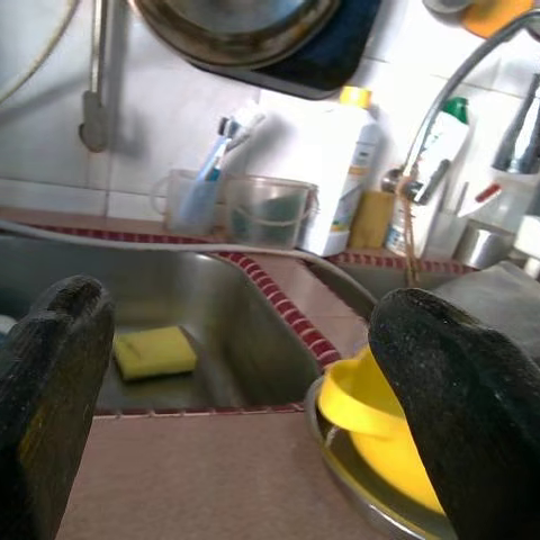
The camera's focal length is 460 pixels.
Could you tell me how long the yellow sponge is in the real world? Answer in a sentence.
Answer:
In real life, the yellow sponge is about 9.6 cm long.
